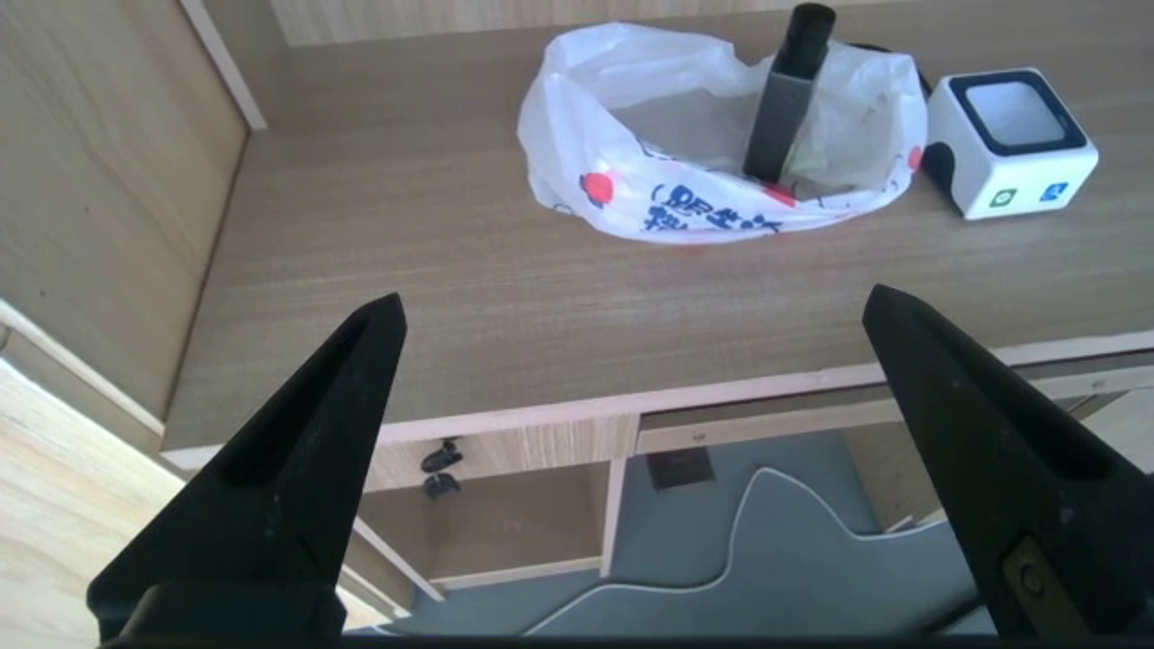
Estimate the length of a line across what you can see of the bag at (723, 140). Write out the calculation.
Actual size ≈ 30.2 cm
Edges: (520, 121), (920, 159)
Size in the image = sqrt((920 - 520)^2 + (159 - 121)^2) = 402 px
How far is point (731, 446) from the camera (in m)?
1.129
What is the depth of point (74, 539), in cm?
46.9
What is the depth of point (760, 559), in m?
1.013
